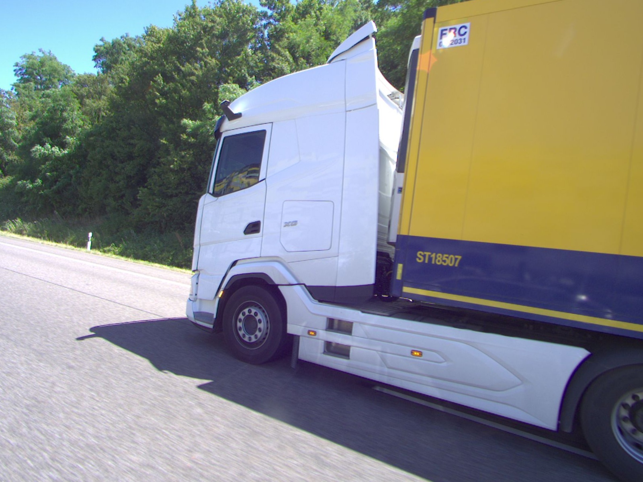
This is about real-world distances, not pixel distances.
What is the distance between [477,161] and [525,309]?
1463 millimetres

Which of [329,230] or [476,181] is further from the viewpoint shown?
[329,230]

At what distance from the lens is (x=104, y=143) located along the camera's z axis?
2901cm

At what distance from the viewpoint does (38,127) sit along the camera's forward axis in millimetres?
32476

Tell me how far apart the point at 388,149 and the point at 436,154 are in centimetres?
52

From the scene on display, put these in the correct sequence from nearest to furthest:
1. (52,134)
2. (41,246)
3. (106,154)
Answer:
(41,246) < (106,154) < (52,134)

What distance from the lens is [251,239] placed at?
5.18 metres

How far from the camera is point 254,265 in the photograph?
5.11 meters

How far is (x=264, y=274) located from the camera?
16.4 feet

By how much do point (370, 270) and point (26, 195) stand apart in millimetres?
43785

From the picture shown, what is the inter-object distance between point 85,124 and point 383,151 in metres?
36.8

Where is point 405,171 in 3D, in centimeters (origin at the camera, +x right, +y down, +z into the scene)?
(88, -70, 419)

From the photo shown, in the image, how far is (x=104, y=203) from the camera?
2822cm

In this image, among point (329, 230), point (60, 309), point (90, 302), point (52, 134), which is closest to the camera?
point (329, 230)

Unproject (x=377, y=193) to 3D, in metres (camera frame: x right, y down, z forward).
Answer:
(0.61, -0.50, 4.34)

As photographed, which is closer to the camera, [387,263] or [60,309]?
[387,263]

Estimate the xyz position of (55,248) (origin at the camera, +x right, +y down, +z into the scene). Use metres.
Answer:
(-15.09, 0.39, 22.13)

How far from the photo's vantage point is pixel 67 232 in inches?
1061

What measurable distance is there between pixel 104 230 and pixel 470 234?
89.7ft

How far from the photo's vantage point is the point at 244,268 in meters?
5.25

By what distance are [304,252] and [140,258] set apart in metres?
18.9

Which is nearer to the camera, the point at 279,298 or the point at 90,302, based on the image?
the point at 279,298

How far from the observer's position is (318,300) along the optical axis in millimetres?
4566
